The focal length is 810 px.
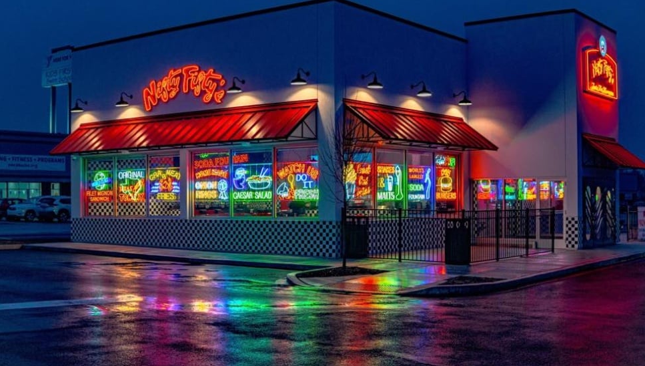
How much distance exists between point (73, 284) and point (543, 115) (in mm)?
16326

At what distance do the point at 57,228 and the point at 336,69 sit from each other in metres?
26.1

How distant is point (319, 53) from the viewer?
2269cm

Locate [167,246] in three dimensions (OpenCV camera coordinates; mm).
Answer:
(-5106, 2071, 26529)

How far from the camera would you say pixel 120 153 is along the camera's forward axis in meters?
27.8

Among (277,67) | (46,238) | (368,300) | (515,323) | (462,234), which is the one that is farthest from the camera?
(46,238)

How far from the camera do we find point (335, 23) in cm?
2239

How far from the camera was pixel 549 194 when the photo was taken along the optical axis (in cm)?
2660

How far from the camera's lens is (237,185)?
2480 cm

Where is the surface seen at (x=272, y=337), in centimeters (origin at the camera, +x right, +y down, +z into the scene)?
(-64, 199, 1039)

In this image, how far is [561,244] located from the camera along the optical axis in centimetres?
2618

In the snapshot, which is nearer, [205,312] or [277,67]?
[205,312]

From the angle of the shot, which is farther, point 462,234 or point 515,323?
point 462,234

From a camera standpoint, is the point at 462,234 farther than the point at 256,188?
No

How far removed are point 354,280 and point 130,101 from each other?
13488 mm

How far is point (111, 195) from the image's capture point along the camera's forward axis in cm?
2854

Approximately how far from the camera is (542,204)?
26.6m

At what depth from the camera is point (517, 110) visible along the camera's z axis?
26.9 metres

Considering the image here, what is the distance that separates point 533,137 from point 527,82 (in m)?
1.87

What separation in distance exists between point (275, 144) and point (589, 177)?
10.5 metres

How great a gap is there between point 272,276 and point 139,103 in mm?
11058

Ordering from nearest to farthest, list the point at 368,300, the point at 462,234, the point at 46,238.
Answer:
the point at 368,300, the point at 462,234, the point at 46,238

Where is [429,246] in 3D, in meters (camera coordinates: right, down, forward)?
(3.36, 1.99, 25.28)
